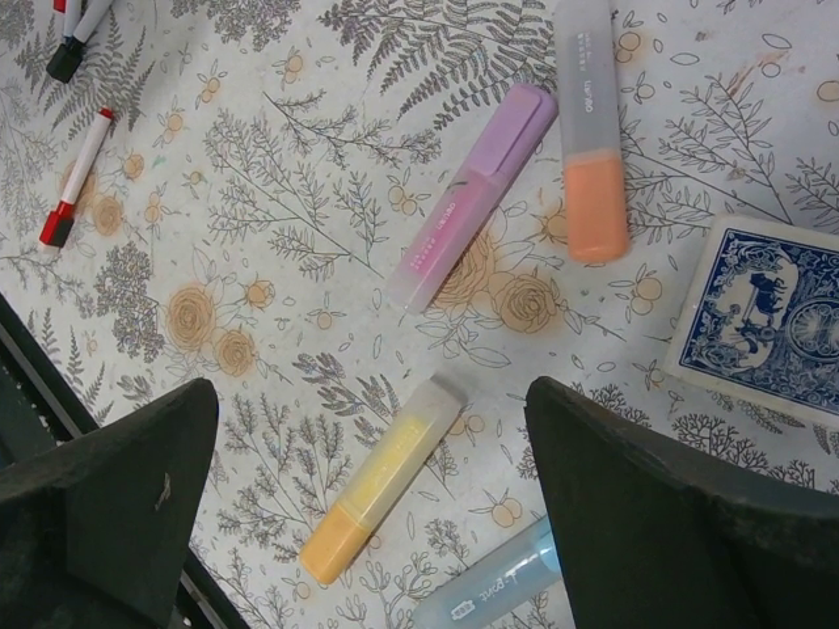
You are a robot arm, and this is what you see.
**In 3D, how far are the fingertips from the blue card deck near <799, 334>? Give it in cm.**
The gap from the gripper tips to the blue card deck near <799, 334> is around 16.2 cm.

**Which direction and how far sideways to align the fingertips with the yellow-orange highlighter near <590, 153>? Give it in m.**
Measured sideways from the fingers, the position of the yellow-orange highlighter near <590, 153> is 0.091 m right.

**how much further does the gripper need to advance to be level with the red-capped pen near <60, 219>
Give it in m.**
The fingertips would draw level with the red-capped pen near <60, 219> after a forward move of 0.229 m.

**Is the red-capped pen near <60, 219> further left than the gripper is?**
yes

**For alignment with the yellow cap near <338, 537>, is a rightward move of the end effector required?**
no

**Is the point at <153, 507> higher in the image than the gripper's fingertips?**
No.

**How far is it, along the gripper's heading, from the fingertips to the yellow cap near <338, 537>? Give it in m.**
Looking down the gripper's axis, the fingertips are behind the yellow cap near <338, 537> by 0.016 m.

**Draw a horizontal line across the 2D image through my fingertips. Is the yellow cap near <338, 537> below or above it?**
The yellow cap near <338, 537> appears below the fingertips in the 2D image.

